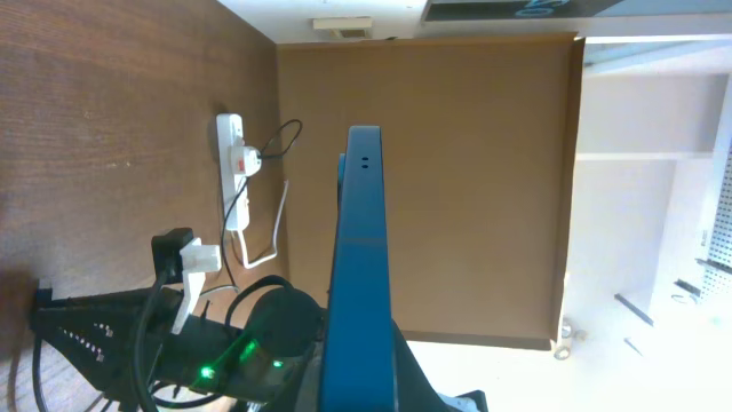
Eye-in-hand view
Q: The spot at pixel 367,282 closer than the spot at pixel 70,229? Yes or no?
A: Yes
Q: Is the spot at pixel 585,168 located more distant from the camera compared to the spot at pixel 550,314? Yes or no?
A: Yes
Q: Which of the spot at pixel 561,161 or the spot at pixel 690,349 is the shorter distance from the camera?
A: It looks like the spot at pixel 561,161 is nearer.
